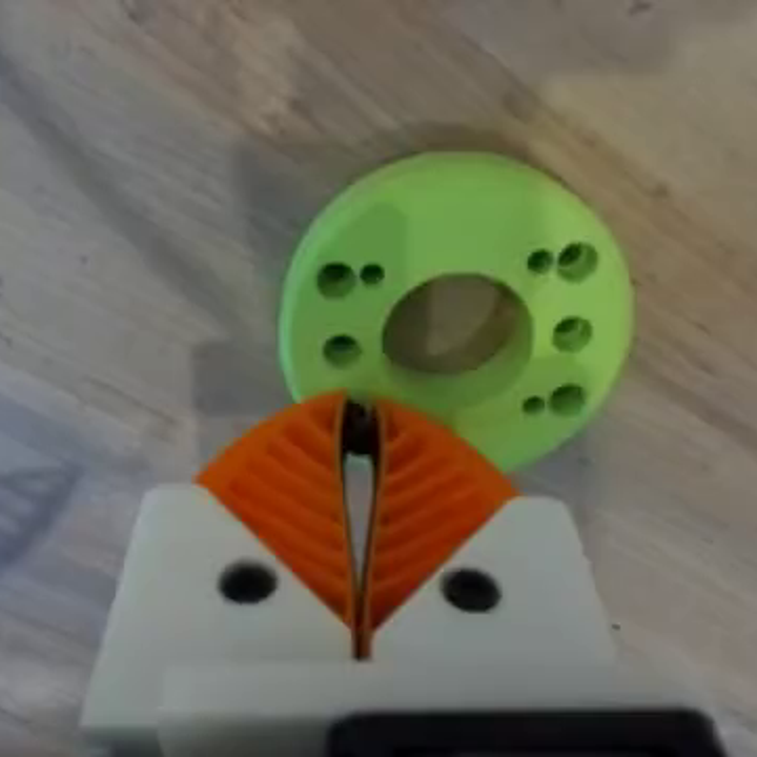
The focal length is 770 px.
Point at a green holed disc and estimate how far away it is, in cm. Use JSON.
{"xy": [455, 213], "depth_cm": 17.6}
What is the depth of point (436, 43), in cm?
17.6
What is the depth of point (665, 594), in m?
0.258
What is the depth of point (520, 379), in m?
0.196
